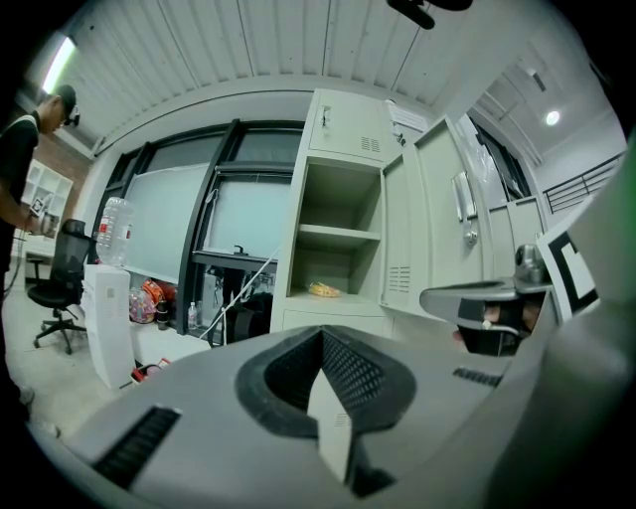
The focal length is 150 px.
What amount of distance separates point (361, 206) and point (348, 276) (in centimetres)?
36.3

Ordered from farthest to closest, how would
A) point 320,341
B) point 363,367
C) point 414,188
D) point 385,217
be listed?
point 385,217
point 414,188
point 320,341
point 363,367

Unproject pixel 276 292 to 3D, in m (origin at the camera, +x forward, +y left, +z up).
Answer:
(0.351, 0.101, -0.097)

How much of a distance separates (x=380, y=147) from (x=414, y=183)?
23.6cm

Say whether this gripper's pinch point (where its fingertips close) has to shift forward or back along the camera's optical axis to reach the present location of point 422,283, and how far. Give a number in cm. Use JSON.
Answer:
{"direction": "forward", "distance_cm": 15.9}

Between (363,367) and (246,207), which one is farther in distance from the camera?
(246,207)

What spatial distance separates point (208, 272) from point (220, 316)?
2.276 feet

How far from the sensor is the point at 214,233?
1.120m

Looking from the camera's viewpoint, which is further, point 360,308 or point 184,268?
point 184,268

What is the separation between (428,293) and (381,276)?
0.828 feet

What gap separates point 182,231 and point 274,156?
1.148m

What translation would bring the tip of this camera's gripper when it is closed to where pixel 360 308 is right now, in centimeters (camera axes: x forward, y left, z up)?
(24.6, -9.8, -8.7)

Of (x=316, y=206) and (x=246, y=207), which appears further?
(x=246, y=207)

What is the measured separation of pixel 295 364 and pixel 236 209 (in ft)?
4.446

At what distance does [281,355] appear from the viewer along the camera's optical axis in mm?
67

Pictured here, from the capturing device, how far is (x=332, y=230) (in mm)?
445

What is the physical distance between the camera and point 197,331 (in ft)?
3.143

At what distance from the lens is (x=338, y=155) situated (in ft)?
1.389

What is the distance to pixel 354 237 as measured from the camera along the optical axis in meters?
0.453

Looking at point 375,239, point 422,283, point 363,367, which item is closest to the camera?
point 363,367

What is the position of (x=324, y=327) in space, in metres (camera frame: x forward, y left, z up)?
(0.103, -0.005, -0.055)

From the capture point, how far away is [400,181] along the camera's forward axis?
362mm

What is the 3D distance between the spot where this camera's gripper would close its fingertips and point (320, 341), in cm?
1.7

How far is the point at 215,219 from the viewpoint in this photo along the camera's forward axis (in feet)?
3.724

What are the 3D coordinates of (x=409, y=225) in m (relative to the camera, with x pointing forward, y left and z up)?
(0.325, -0.222, 0.067)

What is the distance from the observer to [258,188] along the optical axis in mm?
1191

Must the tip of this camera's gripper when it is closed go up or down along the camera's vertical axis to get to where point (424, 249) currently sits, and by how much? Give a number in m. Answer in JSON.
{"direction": "up", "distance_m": 0.062}
